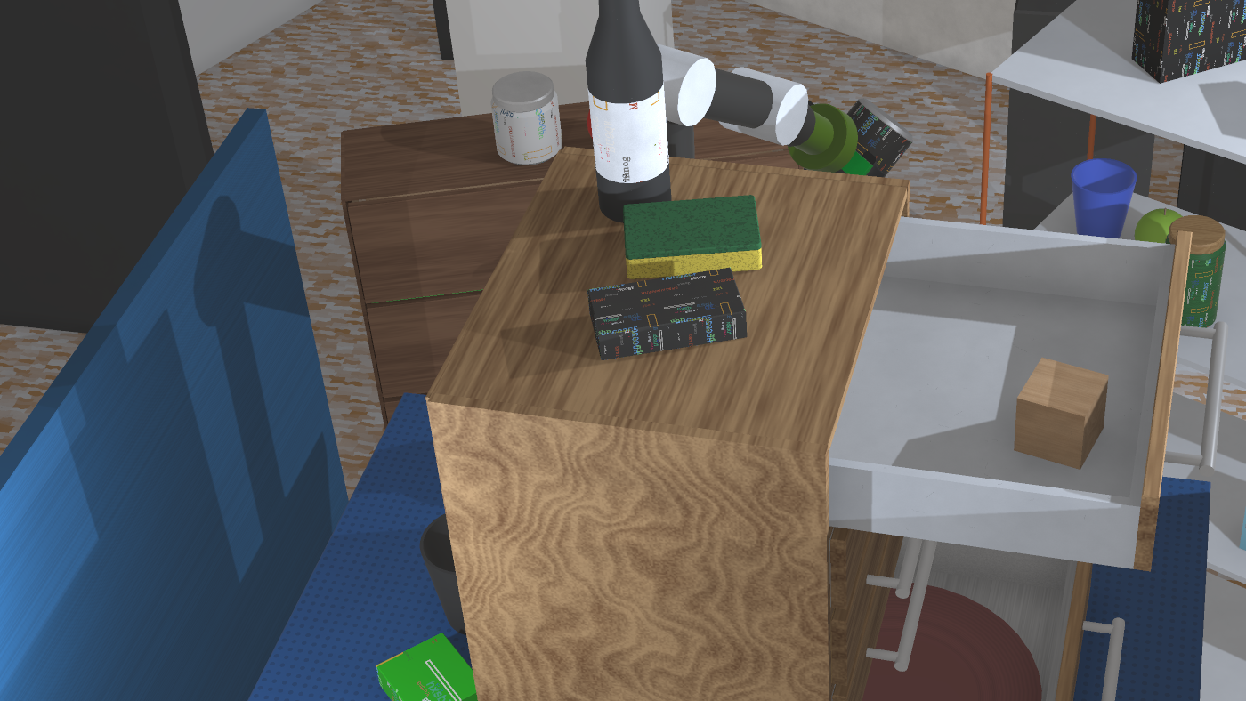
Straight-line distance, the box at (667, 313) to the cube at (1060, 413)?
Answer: About 0.30 metres apart.
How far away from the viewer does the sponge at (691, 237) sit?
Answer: About 1.63 metres from the camera.
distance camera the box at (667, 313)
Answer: Its depth is about 1.56 metres.
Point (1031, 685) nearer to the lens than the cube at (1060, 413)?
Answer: no
